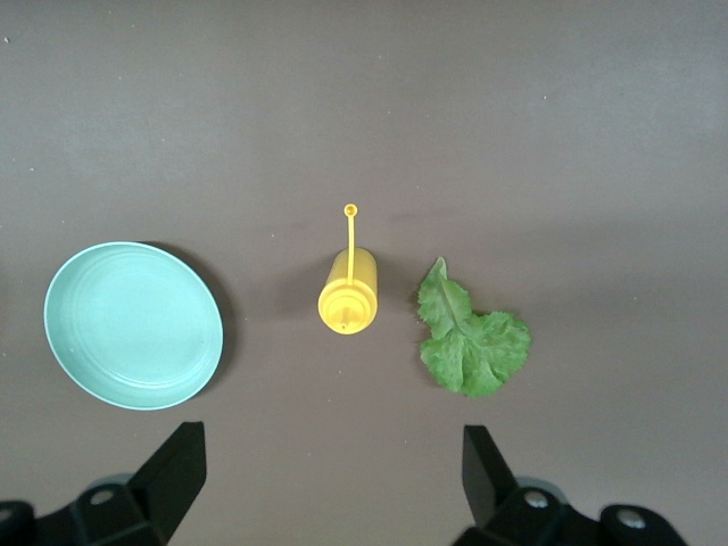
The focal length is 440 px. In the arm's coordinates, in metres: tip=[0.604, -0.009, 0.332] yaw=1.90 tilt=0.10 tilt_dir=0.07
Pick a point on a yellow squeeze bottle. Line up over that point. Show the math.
Yellow squeeze bottle: at (347, 300)
Where the gripper would land: (355, 304)
Gap right in the image ~ -0.007 m
Gap up in the image ~ 0.002 m
Image right, in the arm's axes = (cos(yaw), sin(yaw)) = (cos(1.90), sin(1.90)) = (-0.323, 0.946)
Image up, in the arm's axes = (-sin(yaw), cos(yaw)) = (-0.946, -0.323)
Move = gap right * image right + gap up * image up = -0.007 * (-0.323, 0.946) + 0.002 * (-0.946, -0.323) = (0.000, -0.007) m
New position = tip + move = (0.604, -0.009) + (0.000, -0.007) = (0.604, -0.016) m
Length of the move = sqrt(0.000**2 + (-0.007)**2) = 0.007 m
Lined up already (within 0.02 m)? 0.007 < 0.02, so yes
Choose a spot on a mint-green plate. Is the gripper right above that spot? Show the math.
Mint-green plate: at (134, 324)
Where the gripper would land: (355, 304)
Gap right in the image ~ -0.262 m
Gap up in the image ~ -0.064 m
Image right, in the arm's axes = (cos(yaw), sin(yaw)) = (cos(1.90), sin(1.90)) = (-0.323, 0.946)
Image up, in the arm's axes = (-sin(yaw), cos(yaw)) = (-0.946, -0.323)
Move = gap right * image right + gap up * image up = -0.262 * (-0.323, 0.946) + (-0.064) * (-0.946, -0.323) = (0.145, -0.227) m
New position = tip + move = (0.604, -0.009) + (0.145, -0.227) = (0.749, -0.236) m
Length of the move = sqrt(0.145**2 + (-0.227)**2) = 0.269 m
Lined up (within 0.02 m)? 0.269 >= 0.02, so no
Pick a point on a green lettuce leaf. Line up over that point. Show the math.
Green lettuce leaf: at (473, 352)
Where the gripper would land: (355, 304)
Gap right in the image ~ 0.126 m
Gap up in the image ~ -0.098 m
Image right, in the arm's axes = (cos(yaw), sin(yaw)) = (cos(1.90), sin(1.90)) = (-0.323, 0.946)
Image up, in the arm's axes = (-sin(yaw), cos(yaw)) = (-0.946, -0.323)
Move = gap right * image right + gap up * image up = 0.126 * (-0.323, 0.946) + (-0.098) * (-0.946, -0.323) = (0.052, 0.151) m
New position = tip + move = (0.604, -0.009) + (0.052, 0.151) = (0.656, 0.142) m
Length of the move = sqrt(0.052**2 + 0.151**2) = 0.160 m
Lined up already (within 0.02 m)? 0.160 >= 0.02, so no
